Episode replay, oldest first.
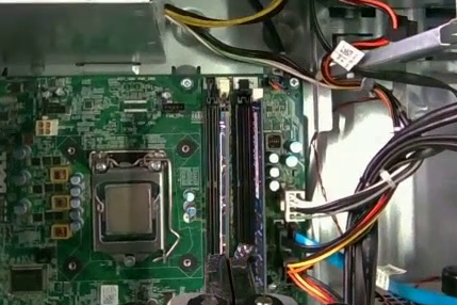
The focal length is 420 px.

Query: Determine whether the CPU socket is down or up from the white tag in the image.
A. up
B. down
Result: B
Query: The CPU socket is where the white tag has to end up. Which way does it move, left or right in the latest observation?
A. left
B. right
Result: A
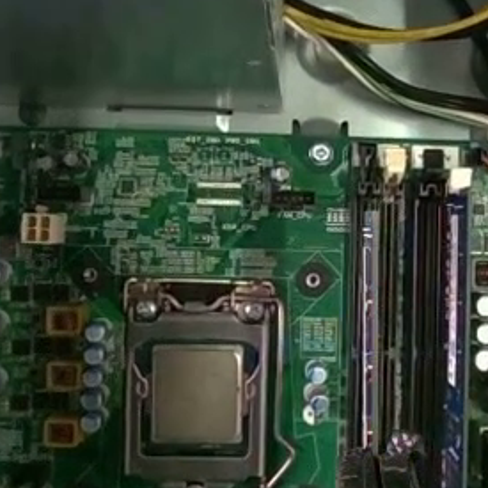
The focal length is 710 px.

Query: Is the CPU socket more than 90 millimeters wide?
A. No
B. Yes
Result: A
